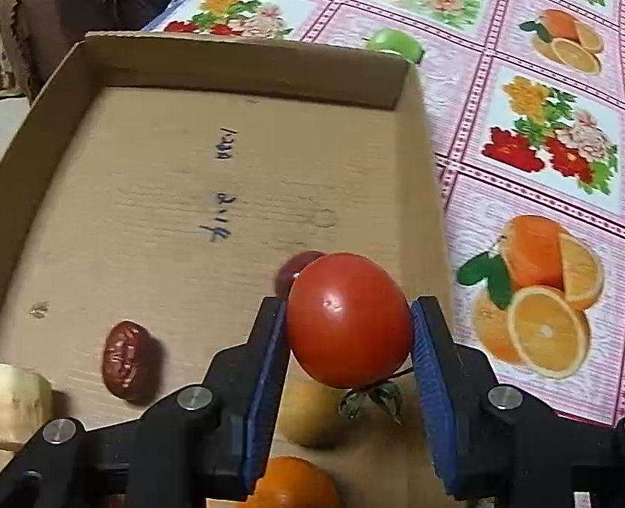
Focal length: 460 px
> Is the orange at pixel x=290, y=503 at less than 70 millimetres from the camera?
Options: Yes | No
No
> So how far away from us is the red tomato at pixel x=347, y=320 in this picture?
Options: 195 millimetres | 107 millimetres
107 millimetres
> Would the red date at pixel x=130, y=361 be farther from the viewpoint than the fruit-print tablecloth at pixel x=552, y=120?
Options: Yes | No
No
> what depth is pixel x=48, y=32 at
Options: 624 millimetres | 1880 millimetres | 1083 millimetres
1083 millimetres
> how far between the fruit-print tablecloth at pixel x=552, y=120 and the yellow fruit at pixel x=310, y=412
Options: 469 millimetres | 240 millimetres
240 millimetres
